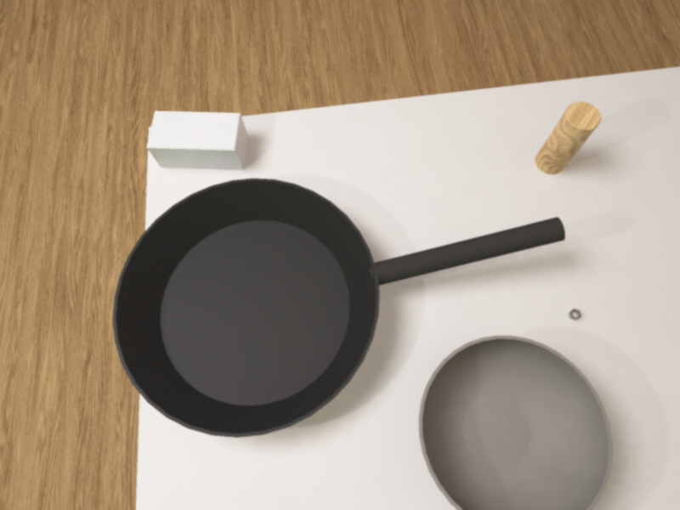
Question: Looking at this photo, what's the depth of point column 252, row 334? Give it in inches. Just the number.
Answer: 17.8

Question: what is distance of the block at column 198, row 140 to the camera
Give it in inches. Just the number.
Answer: 19.2

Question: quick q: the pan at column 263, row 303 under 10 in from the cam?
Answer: no

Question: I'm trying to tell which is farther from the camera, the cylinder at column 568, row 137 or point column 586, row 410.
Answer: cylinder at column 568, row 137

